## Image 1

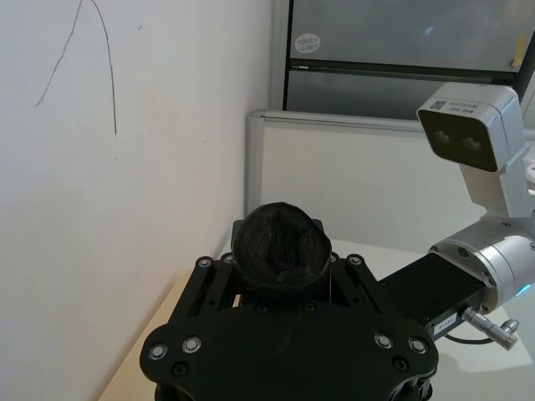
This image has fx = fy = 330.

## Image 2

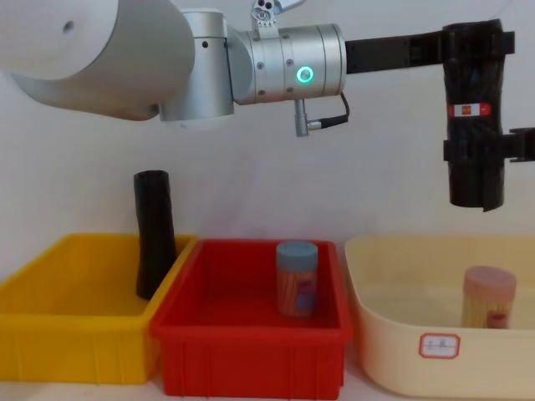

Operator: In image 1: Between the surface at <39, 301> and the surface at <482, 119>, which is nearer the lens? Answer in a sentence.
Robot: Measured from the camera, the closer of the surface at <482, 119> and the surface at <39, 301> is the surface at <482, 119>.
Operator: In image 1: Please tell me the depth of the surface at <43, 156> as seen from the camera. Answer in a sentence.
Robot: The surface at <43, 156> has a depth from the camera of 22.2 cm.
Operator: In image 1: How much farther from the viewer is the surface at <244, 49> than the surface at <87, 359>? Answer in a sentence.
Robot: Depth-wise, the surface at <244, 49> exceeds the surface at <87, 359> by 35.5 cm.
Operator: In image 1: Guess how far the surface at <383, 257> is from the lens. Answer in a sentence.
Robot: The estimated depth of the surface at <383, 257> from the camera is 75.8 cm.
